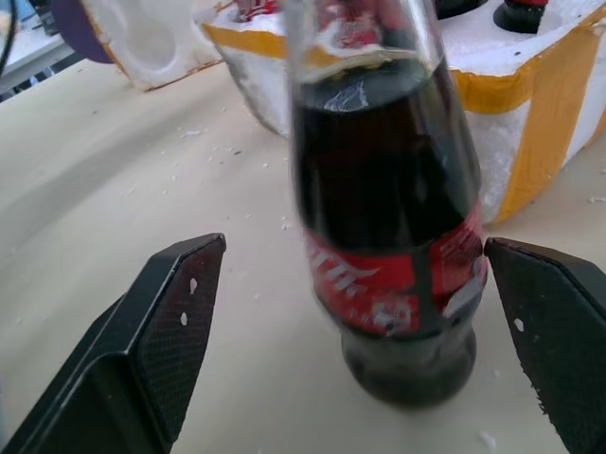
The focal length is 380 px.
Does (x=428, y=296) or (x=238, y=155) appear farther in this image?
(x=238, y=155)

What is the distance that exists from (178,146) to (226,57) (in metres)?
0.113

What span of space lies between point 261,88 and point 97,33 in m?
0.284

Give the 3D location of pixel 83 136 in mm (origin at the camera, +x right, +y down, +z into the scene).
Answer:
(-267, -113, 460)

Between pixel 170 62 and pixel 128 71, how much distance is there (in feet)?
0.175

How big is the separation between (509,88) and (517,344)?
0.287 feet

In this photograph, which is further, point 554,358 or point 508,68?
point 508,68

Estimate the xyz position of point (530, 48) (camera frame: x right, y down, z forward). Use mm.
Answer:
(81, -62, 128)

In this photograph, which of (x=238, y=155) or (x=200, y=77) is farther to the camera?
(x=200, y=77)

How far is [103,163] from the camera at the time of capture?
15.39 inches

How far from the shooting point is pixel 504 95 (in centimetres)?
12.8

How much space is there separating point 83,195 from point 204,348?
0.332 m

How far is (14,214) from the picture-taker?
37.0cm

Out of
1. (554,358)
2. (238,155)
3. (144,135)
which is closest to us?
(554,358)

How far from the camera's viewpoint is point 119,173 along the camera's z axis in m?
0.363

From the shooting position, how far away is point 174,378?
69 millimetres

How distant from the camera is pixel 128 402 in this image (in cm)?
6.0

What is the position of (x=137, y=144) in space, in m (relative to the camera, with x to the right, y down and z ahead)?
(-0.173, -0.089, 0.400)

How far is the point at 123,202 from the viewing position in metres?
0.325

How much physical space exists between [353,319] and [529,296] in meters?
0.047

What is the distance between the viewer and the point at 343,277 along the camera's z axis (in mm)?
103

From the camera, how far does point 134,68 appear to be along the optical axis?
463mm

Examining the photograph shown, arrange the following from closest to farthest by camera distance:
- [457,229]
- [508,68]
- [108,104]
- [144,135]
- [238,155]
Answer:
[457,229], [508,68], [238,155], [144,135], [108,104]
